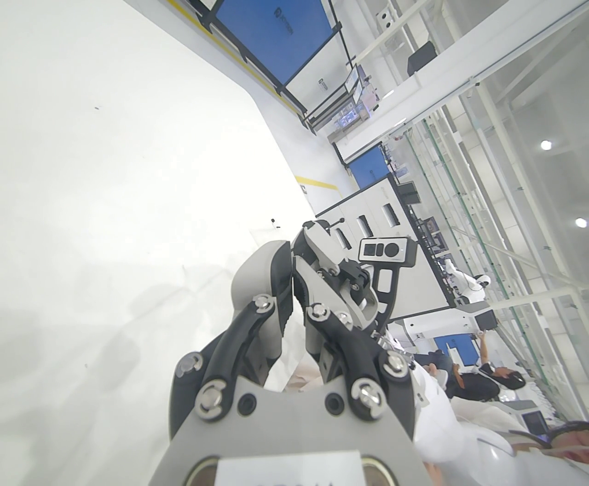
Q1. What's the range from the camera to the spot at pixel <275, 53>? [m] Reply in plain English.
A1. Roughly 2.13 metres from the viewpoint.

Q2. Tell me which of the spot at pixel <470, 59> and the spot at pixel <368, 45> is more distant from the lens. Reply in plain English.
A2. The more distant is the spot at pixel <368, 45>.

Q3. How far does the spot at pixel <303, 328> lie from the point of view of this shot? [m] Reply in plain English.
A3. Somewhere near 0.32 metres.

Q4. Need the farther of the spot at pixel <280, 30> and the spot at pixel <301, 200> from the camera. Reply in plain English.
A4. It's the spot at pixel <280, 30>.

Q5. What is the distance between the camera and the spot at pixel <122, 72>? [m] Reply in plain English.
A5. Maybe 0.24 metres.

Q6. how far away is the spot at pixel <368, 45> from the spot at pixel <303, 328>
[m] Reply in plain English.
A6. 4.67 metres

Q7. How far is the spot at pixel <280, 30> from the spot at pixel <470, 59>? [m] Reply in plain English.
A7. ~2.48 metres

